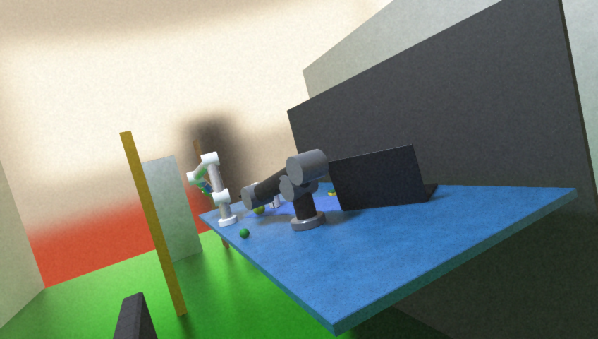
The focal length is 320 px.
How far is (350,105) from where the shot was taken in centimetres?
184.0

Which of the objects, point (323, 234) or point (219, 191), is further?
point (219, 191)

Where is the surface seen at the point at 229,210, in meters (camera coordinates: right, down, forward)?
(-0.363, 0.216, 1.686)

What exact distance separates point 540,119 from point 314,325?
5.517ft

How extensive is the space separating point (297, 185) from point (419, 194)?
43.7 centimetres

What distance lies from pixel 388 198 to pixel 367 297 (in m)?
0.63

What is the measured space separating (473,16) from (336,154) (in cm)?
116.3

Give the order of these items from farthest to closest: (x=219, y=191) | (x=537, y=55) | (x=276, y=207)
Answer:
1. (x=276, y=207)
2. (x=219, y=191)
3. (x=537, y=55)

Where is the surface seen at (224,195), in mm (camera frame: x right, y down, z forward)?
(-384, 136, 1663)

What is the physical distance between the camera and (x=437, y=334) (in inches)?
66.07

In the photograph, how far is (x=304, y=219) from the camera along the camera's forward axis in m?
1.22

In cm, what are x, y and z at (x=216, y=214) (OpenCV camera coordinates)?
(-54.3, 29.6, 213.0)

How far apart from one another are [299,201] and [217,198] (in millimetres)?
601

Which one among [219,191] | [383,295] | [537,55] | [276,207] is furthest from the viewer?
[276,207]

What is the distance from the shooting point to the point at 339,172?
127.0 centimetres

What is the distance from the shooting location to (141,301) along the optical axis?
52.3 cm

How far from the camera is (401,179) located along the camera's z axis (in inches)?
45.56

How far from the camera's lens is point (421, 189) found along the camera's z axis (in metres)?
1.14

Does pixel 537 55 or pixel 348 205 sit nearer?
pixel 537 55

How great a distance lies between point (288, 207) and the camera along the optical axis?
169.5cm

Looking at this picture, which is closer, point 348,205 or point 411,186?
point 411,186

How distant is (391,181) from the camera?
117.8 cm

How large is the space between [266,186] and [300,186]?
0.20 metres
